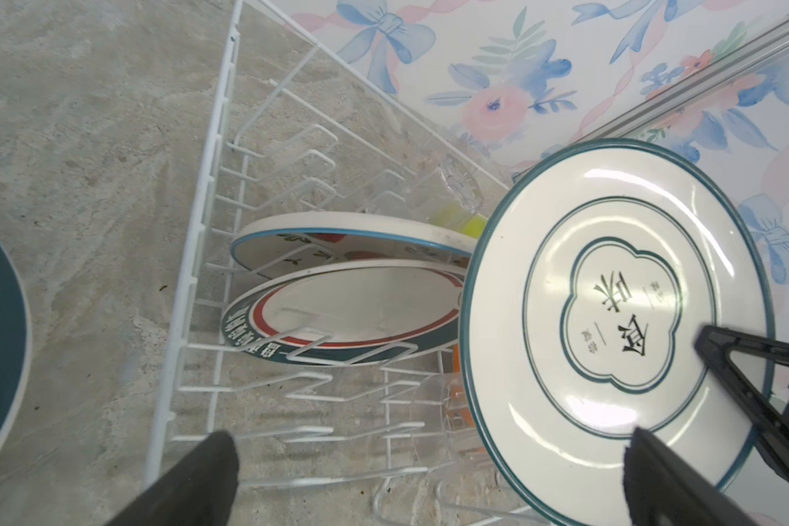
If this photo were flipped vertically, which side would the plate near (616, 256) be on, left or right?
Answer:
right
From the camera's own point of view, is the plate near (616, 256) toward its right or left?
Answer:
right
